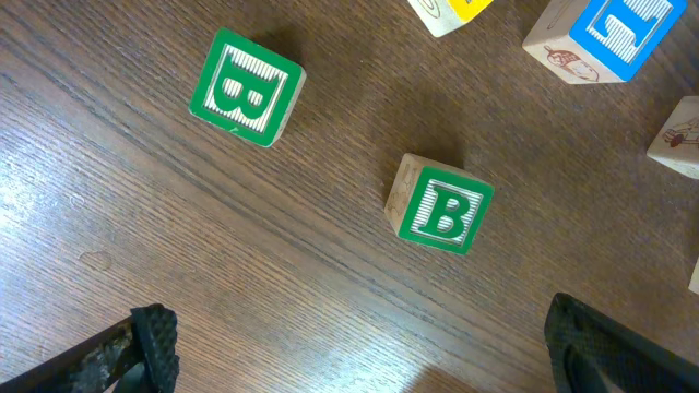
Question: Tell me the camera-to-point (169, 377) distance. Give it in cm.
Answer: Maybe 8.8 centimetres.

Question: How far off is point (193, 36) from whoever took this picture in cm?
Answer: Its depth is about 14.0 centimetres.

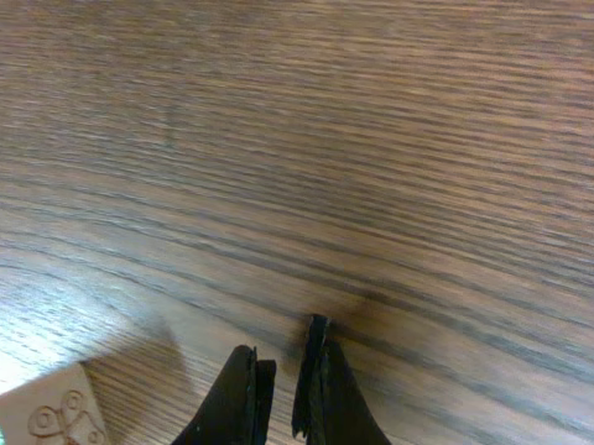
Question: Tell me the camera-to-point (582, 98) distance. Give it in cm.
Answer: Maybe 8.7 centimetres.

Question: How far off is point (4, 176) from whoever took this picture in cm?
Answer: Its depth is about 12.3 centimetres.

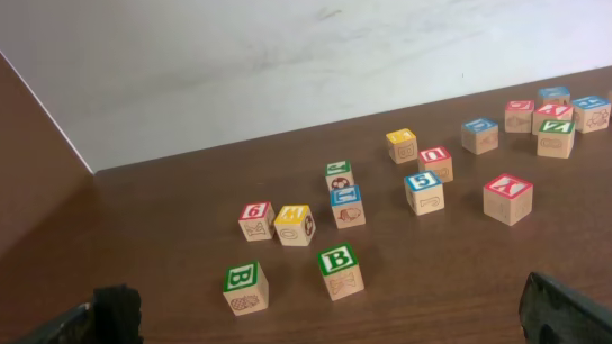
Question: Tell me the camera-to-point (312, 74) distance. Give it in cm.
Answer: Maybe 59.1 centimetres.

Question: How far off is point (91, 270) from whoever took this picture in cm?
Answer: Its depth is about 44.0 centimetres.

